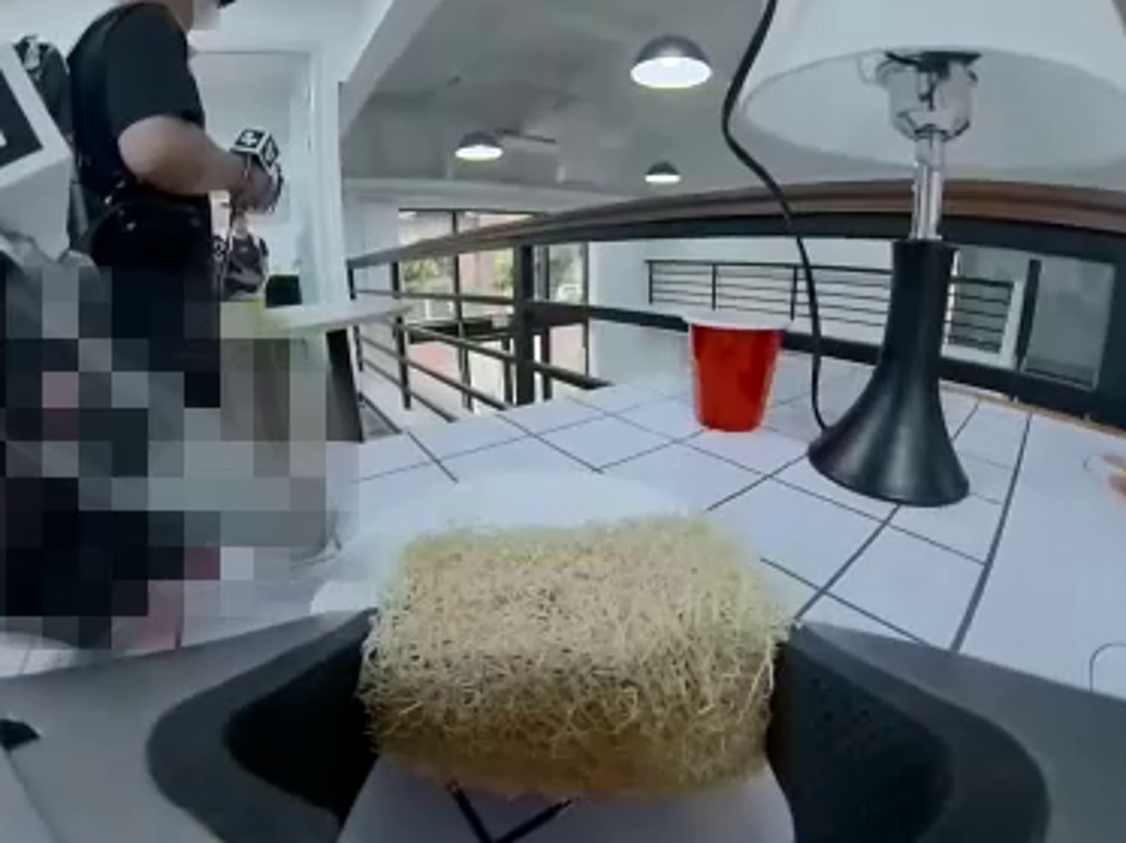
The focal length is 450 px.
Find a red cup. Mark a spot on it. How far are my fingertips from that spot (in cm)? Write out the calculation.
Where the fingertips would meet: at (556, 621), depth ~ 10.7 cm
Red cup: at (735, 352), depth ~ 28.4 cm
Ahead = object depth - fingertip depth = 28.4 - 10.7 = 17.7 cm
Right of the fingertips ~ 10.4 cm
Down from the fingertips ~ -8.8 cm
Total distance = sqrt(ahead**2 + right**2 + down**2) = sqrt(17.7**2 + 10.4**2 + (-8.8)**2) = 22.3 cm
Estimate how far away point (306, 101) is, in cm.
243.3
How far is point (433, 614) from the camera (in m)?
0.076
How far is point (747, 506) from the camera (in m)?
0.216
